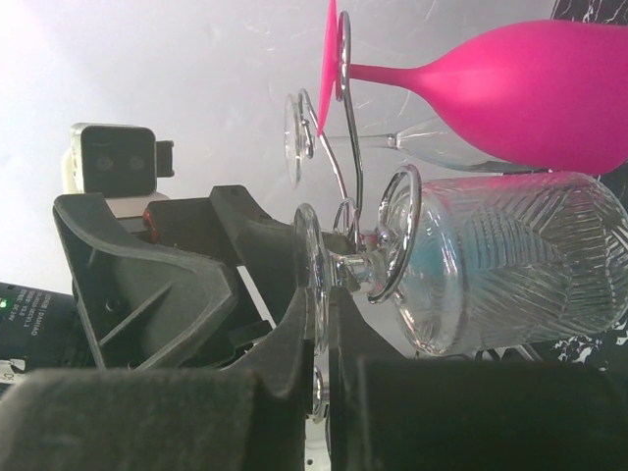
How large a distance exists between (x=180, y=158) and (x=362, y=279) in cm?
49.7

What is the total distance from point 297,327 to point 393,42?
55.5 cm

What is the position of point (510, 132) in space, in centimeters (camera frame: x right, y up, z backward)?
(10.6, 5.5, -22.5)

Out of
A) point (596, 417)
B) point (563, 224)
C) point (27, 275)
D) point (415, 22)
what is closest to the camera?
point (596, 417)

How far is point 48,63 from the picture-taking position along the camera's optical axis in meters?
0.520

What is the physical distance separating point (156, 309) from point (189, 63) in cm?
45.7

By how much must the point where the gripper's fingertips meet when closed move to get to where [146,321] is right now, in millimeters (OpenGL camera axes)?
(-65, -15, -24)

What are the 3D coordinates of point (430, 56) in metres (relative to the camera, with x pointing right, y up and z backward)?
(0.161, 0.247, -0.582)

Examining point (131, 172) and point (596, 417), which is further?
point (131, 172)

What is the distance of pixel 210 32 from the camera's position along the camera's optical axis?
0.529 meters

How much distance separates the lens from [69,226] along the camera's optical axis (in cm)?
19.4

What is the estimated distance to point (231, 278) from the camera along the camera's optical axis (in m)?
0.142

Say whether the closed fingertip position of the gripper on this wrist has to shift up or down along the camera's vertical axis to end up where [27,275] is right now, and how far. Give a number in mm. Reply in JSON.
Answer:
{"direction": "down", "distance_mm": 40}

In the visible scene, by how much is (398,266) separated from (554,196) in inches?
2.41

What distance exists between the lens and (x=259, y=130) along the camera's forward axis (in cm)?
59.7

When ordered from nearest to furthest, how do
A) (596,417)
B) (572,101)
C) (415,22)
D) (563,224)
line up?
(596,417) → (563,224) → (572,101) → (415,22)

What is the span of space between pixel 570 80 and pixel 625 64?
2.7cm

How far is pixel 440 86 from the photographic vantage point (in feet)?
0.764

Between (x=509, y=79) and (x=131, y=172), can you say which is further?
(x=131, y=172)

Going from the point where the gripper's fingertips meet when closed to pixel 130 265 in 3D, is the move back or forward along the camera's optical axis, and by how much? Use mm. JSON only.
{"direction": "forward", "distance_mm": 33}

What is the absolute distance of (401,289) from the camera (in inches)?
6.30

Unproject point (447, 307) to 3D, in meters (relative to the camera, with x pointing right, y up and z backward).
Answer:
(0.046, -0.025, -0.143)

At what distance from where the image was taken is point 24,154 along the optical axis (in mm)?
564

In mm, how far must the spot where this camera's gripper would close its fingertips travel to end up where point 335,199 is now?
524

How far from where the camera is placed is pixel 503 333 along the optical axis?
0.146 metres

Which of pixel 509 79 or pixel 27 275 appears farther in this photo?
pixel 27 275

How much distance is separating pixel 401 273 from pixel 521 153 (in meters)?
0.133
